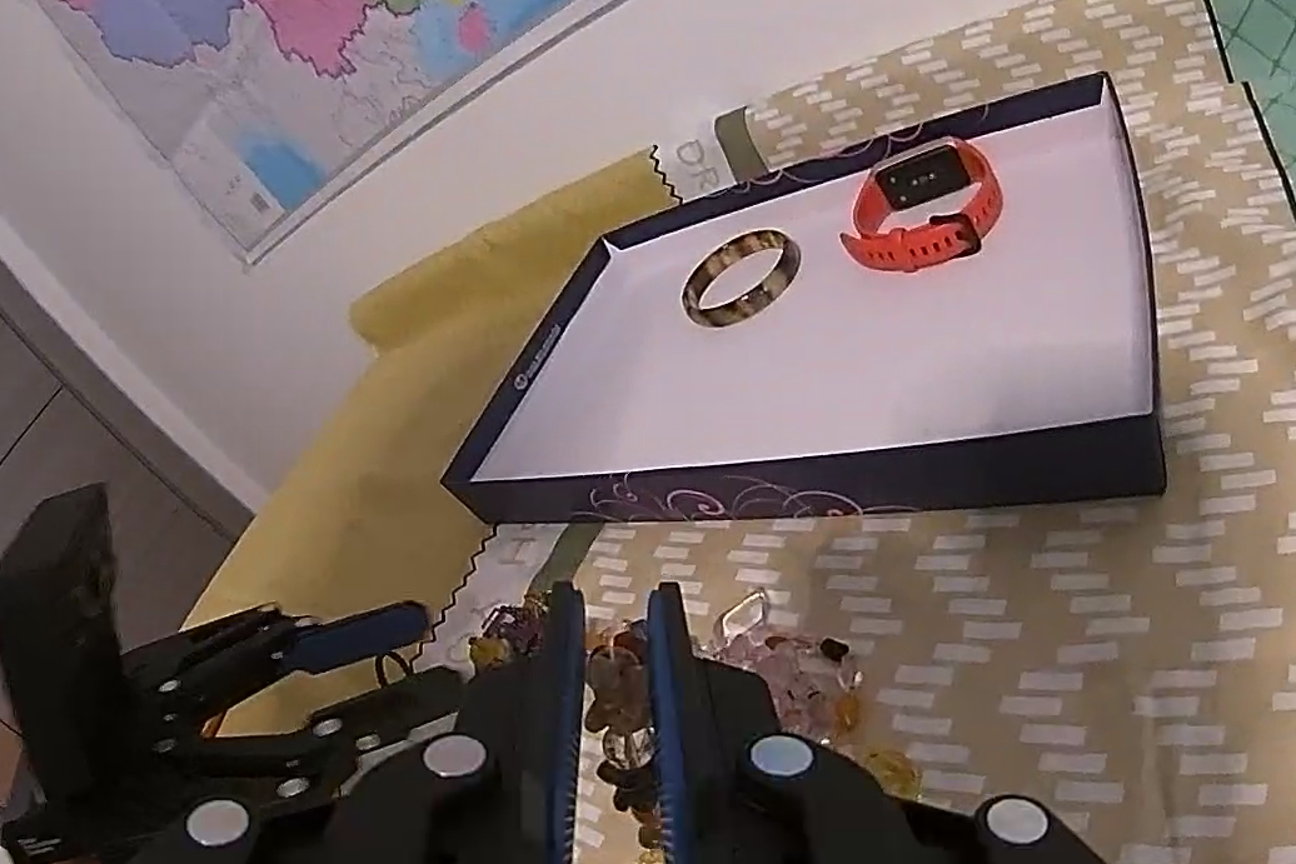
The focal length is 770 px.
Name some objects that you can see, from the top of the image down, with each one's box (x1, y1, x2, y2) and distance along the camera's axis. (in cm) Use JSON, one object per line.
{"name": "shallow box", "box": [444, 74, 1166, 523], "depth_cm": 22.2}
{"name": "red smartwatch", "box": [841, 138, 1003, 273], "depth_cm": 30.1}
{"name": "brown striped bangle", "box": [682, 230, 802, 328], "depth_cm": 33.8}

